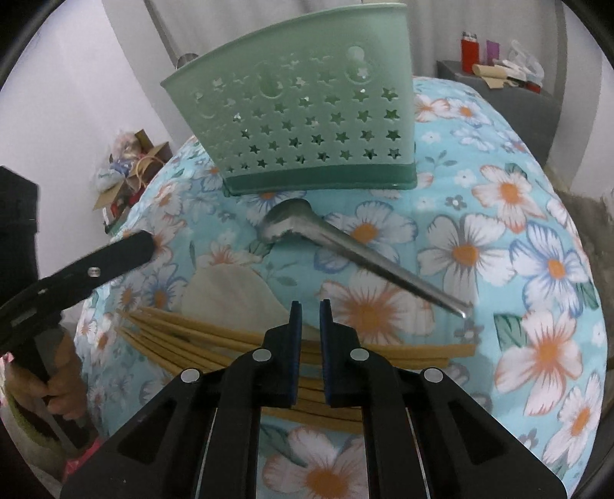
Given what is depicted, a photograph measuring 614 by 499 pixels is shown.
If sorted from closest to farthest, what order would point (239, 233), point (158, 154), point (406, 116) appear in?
point (406, 116), point (239, 233), point (158, 154)

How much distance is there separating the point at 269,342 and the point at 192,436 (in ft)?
0.159

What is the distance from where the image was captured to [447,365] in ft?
0.306

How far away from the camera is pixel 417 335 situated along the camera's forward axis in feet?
0.365

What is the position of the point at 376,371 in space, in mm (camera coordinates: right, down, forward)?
(21, 36, 67)

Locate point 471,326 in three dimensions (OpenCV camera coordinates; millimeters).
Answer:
(87, 38, 104)

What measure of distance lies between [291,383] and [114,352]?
0.215 meters

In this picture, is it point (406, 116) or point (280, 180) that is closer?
point (406, 116)

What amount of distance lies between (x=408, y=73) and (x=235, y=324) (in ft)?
0.619

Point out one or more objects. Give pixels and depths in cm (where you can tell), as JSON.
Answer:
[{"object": "steel spoon", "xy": [345, 241]}, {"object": "floral cloth", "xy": [537, 250]}, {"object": "pale wooden spatula", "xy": [234, 291], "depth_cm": 15.4}, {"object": "grey cabinet", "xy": [499, 100]}, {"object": "green perforated utensil holder", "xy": [307, 114], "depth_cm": 14.6}]

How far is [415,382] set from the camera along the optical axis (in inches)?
2.57

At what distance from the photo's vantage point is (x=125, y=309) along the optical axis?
0.185 meters

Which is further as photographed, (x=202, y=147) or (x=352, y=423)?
(x=202, y=147)

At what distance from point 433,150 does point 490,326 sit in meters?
0.156

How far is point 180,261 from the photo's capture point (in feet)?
0.628

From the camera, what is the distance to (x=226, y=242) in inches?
7.30

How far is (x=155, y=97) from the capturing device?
2.707 feet

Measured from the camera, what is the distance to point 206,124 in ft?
0.538
